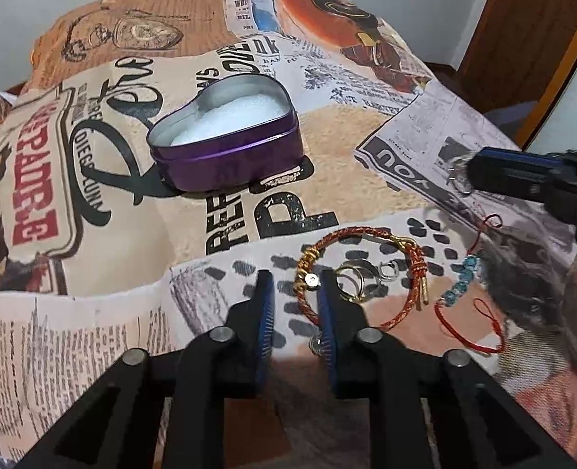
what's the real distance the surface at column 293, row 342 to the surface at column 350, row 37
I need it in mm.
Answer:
roughly 569 mm
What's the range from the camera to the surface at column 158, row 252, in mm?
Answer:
The depth is 158 mm.
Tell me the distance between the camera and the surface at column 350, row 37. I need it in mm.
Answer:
It's about 468 mm away.
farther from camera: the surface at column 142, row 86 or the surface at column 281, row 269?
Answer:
That's the surface at column 142, row 86.
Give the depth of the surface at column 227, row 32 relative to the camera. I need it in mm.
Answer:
Approximately 424 mm.
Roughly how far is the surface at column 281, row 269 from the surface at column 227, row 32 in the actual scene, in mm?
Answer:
Roughly 489 mm in a straight line.
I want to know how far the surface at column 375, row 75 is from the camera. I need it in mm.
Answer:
About 323 mm.
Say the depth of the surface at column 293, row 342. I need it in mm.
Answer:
The depth is 113 mm.
